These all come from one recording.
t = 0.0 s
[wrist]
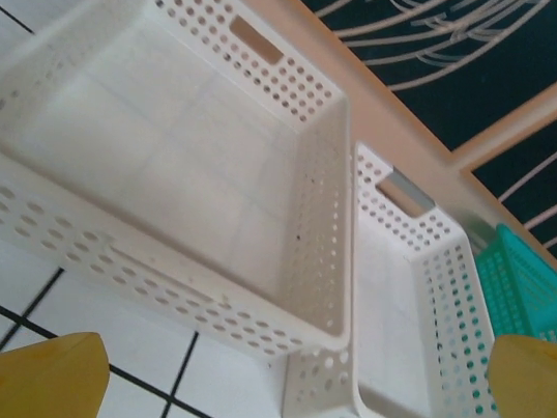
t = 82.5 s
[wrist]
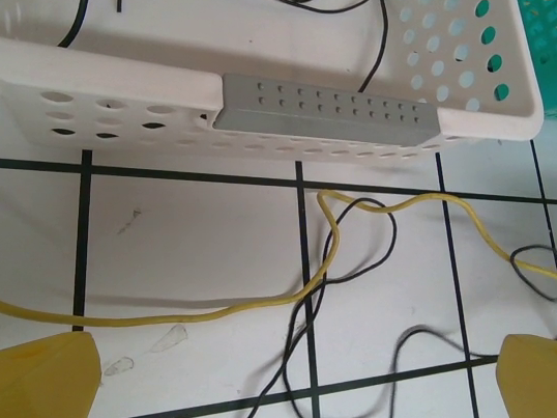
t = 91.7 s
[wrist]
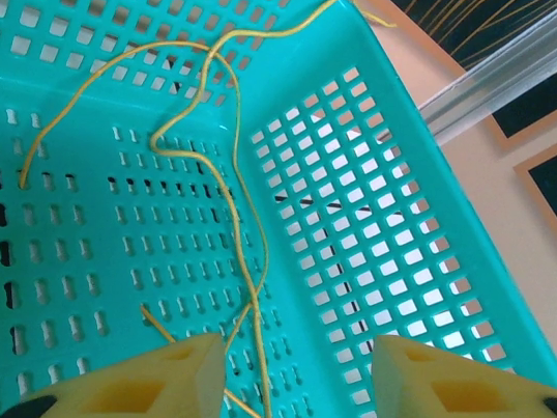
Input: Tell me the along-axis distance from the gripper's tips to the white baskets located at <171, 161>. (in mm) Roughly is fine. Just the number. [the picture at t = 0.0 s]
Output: 270
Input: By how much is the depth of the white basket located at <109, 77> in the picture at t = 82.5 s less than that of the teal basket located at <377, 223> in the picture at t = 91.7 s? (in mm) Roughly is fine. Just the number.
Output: 127
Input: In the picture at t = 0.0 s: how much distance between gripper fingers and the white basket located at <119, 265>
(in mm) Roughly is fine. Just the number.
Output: 174
